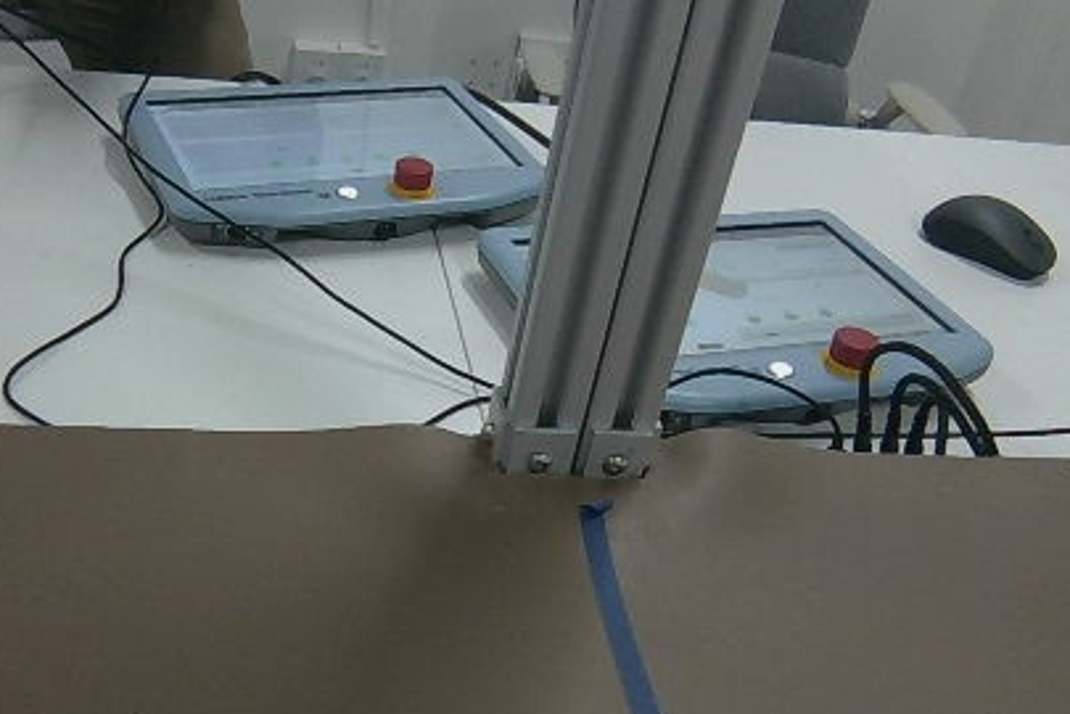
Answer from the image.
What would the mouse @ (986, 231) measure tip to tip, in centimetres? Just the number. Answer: 9.6
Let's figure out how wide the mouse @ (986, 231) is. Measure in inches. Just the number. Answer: 2.1
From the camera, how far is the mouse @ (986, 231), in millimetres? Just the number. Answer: 933
